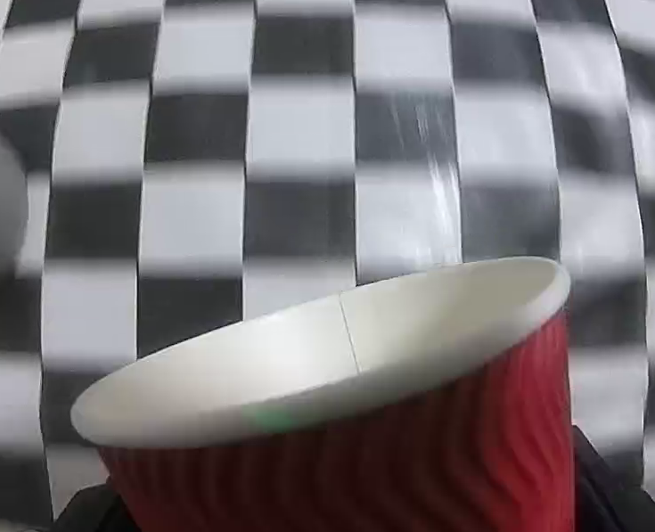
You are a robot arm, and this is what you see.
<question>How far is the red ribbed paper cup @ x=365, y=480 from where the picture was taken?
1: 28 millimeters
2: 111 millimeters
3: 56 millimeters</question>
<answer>3</answer>
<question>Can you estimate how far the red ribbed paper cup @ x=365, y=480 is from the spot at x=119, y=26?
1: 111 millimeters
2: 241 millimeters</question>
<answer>2</answer>
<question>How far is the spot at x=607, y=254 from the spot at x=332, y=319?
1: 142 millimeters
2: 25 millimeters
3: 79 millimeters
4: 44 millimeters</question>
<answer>1</answer>
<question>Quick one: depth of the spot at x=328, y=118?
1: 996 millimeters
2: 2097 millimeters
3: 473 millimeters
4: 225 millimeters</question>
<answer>4</answer>
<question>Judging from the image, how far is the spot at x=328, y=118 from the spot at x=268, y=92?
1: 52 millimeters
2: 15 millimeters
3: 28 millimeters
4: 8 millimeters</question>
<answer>3</answer>
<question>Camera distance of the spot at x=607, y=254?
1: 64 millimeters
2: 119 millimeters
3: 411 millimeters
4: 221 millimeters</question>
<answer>4</answer>
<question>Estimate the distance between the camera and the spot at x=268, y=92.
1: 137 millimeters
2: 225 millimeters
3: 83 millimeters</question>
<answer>2</answer>
